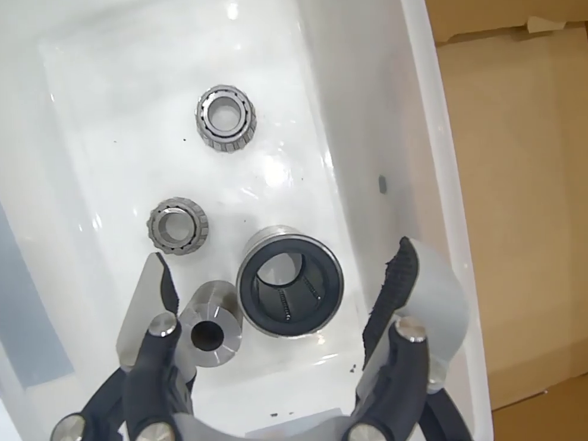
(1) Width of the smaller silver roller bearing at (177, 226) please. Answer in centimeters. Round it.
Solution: About 4 centimeters.
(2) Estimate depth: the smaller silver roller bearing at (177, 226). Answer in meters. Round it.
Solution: About 0.18 meters.
